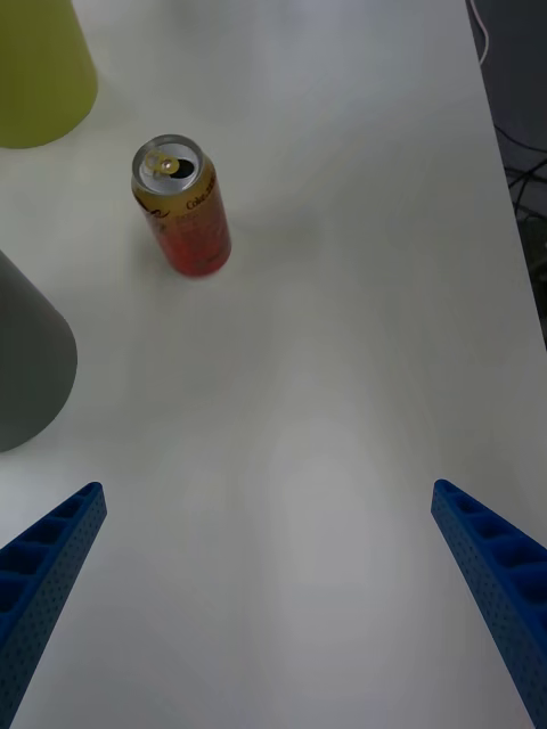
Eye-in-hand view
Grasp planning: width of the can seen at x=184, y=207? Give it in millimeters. 60 millimeters
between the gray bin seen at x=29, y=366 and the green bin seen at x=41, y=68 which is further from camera The green bin
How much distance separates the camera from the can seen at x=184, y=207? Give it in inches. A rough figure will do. 13 inches
